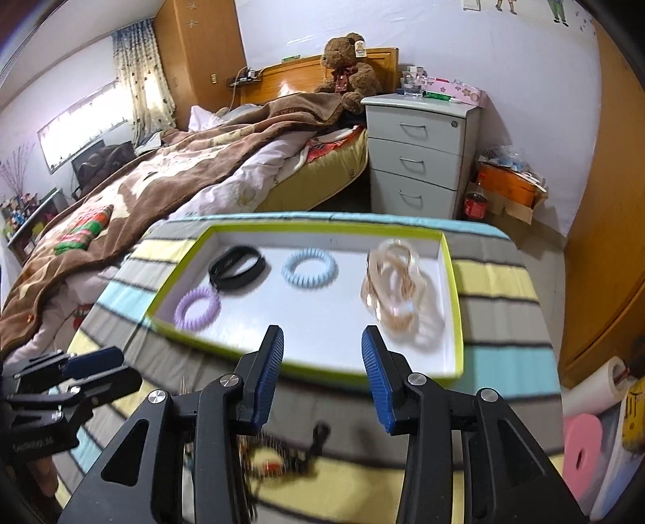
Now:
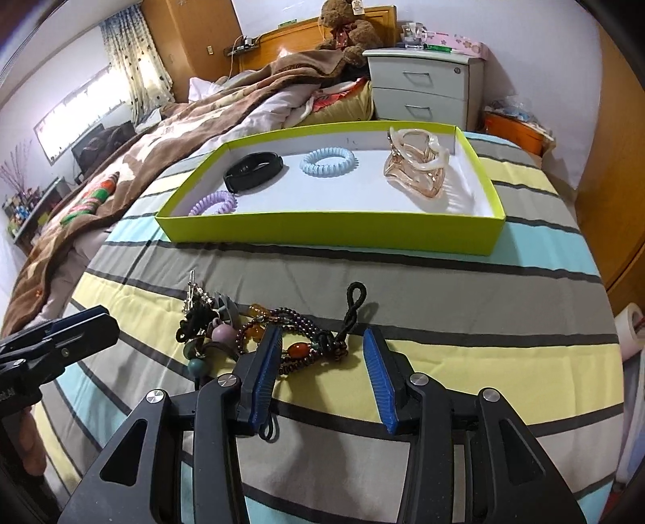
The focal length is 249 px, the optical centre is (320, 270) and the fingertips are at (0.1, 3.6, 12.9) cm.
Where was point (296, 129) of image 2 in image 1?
[282, 221]
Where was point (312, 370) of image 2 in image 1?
[284, 478]
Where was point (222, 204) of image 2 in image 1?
[206, 307]
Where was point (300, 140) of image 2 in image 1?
[285, 234]
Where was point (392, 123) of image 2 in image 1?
[375, 225]
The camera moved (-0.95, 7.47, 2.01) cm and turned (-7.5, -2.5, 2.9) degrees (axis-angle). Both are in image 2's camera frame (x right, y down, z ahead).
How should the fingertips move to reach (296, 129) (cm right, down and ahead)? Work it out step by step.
Match in image 1: (282, 221)
Lens distortion: too large to triangulate
Estimated depth: about 24.9 cm
Right of the camera: about -2.8 cm
Down from the camera: about -16.1 cm
Offset = (right, down, depth) - fingertips = (-2.8, -16.1, 24.9) - (0.1, 3.6, 12.9) = (-2.9, -19.7, 12.0) cm
Between the fingers? no
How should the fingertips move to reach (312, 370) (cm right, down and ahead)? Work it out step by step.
Match in image 1: (284, 478)
Lens distortion: too large to triangulate
Estimated depth: about 12.2 cm
Right of the camera: about -0.4 cm
Down from the camera: about 5.2 cm
Offset = (right, down, depth) - fingertips = (-0.4, 5.2, 12.2) - (0.1, 3.6, 12.9) = (-0.5, 1.6, -0.7) cm
Between the fingers? maybe
